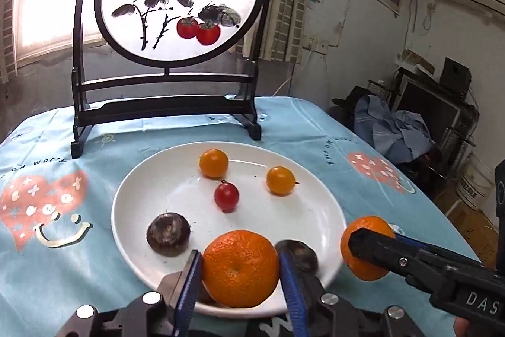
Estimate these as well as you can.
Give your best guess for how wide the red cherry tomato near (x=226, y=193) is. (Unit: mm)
30 millimetres
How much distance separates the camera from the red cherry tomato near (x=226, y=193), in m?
0.255 metres
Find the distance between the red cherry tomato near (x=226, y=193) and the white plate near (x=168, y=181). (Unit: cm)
8.4 centimetres
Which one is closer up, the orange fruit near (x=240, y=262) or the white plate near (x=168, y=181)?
the orange fruit
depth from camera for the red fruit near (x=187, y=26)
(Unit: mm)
312 millimetres
